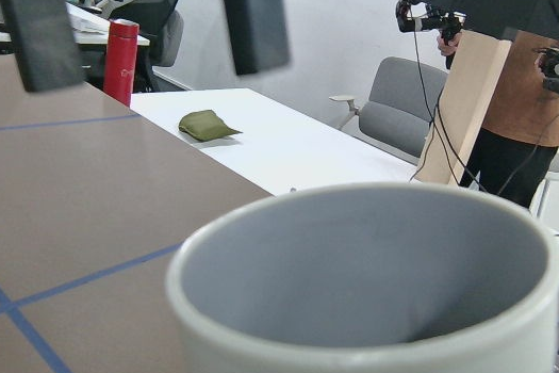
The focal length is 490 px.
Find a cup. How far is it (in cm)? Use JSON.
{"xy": [379, 303], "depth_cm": 13.8}
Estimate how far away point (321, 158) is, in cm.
128.1
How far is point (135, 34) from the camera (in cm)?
115.2
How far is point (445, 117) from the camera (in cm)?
123.8
